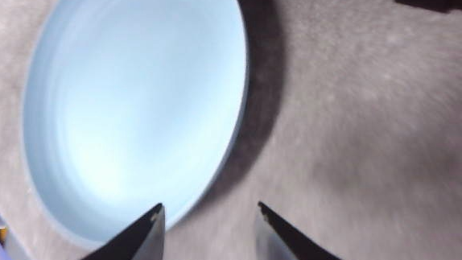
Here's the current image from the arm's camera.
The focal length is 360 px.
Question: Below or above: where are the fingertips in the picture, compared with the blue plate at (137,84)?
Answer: In the picture, the fingertips are below the blue plate at (137,84).

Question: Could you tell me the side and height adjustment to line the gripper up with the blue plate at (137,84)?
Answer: You point straight at the blue plate at (137,84) after moving 0.055 m to the left and 0.015 m up.

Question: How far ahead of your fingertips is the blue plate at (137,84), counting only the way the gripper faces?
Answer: The forward offset of the blue plate at (137,84) from the gripper's fingertips along the tool axis is 0.160 m.

